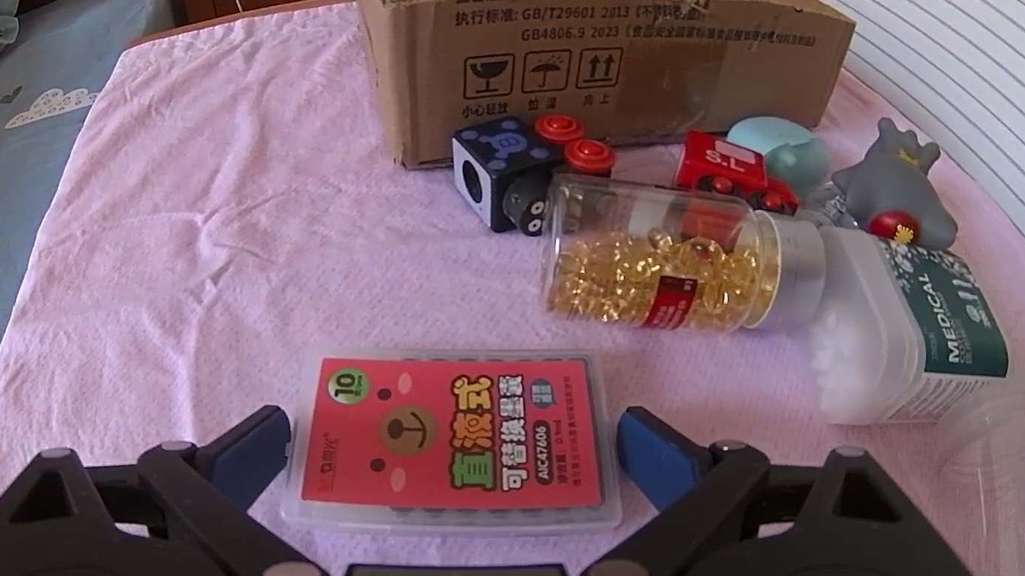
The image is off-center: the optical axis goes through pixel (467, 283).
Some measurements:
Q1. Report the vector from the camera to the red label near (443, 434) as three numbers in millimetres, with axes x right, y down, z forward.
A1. (-3, 41, 144)

